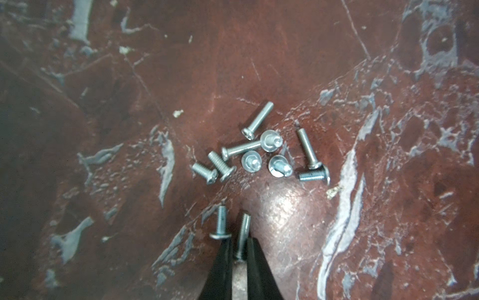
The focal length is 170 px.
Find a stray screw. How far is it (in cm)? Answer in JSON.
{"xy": [315, 164], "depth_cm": 9.5}
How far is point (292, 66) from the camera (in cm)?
9.7
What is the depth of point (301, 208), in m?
0.101
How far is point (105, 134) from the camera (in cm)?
8.9
